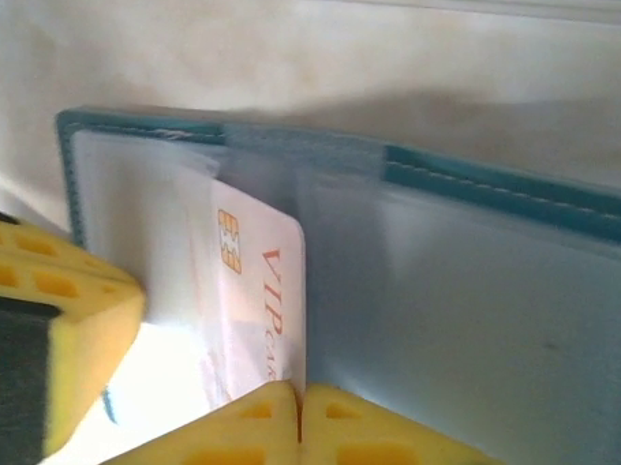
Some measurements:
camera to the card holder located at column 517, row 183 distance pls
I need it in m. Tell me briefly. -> The z-distance from the camera to the card holder located at column 517, row 183 is 0.089m.
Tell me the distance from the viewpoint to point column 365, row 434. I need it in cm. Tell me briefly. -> Measured from the camera, point column 365, row 434 is 7.4cm away.
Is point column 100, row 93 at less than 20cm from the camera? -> yes
